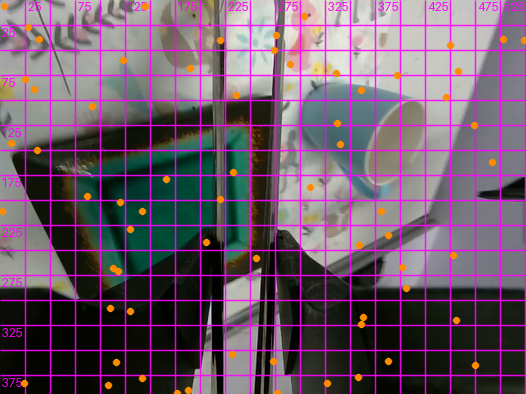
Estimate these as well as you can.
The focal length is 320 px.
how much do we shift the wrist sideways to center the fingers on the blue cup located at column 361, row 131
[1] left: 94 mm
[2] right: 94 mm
2
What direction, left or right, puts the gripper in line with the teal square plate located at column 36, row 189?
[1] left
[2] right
1
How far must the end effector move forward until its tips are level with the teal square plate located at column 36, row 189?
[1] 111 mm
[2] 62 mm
2
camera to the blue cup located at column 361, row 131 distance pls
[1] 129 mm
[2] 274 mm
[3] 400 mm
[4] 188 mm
2
